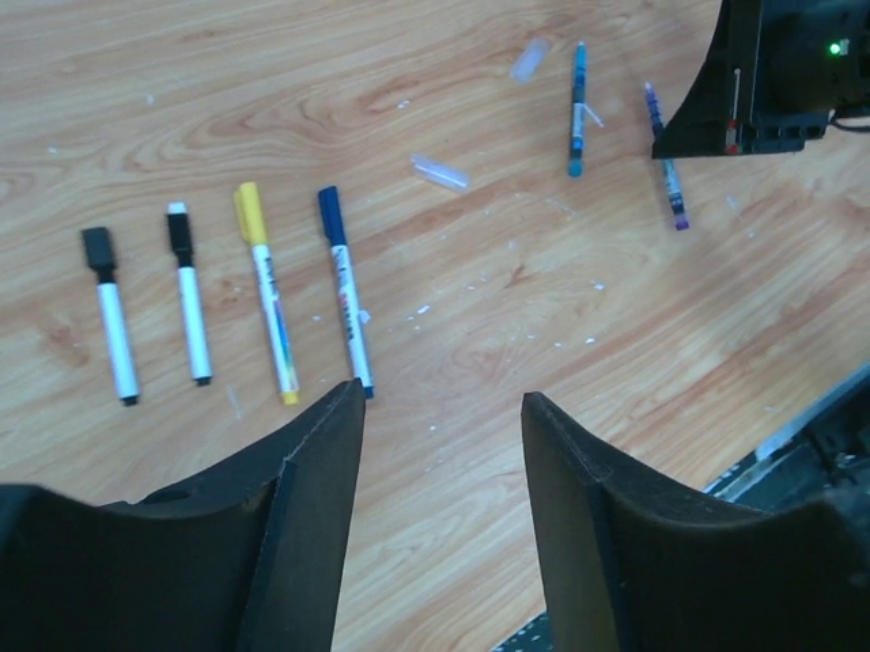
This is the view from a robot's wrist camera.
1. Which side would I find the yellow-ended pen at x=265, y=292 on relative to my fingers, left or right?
Left
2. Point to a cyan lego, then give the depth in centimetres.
Not found
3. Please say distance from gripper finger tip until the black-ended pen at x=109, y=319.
24.1 centimeters
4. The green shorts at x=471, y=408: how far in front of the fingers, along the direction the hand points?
Not in this picture
